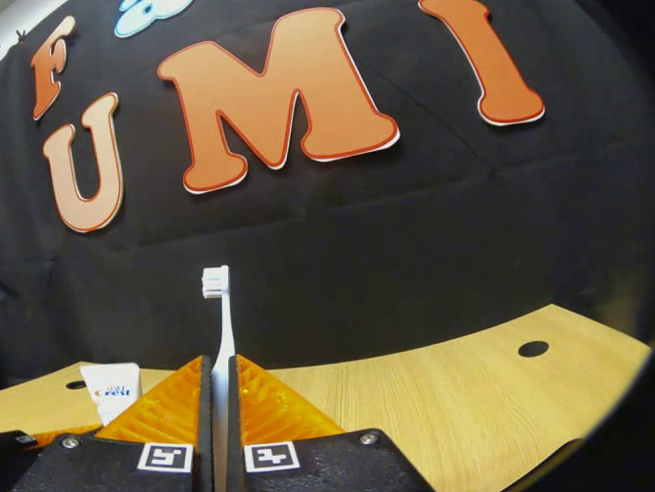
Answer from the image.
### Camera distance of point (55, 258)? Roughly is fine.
It's about 56 centimetres away.

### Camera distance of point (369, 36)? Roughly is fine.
It's about 42 centimetres away.

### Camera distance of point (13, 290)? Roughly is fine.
It's about 59 centimetres away.

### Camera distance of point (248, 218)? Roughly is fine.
It's about 49 centimetres away.

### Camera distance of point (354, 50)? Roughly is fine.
It's about 42 centimetres away.

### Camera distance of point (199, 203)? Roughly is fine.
It's about 50 centimetres away.

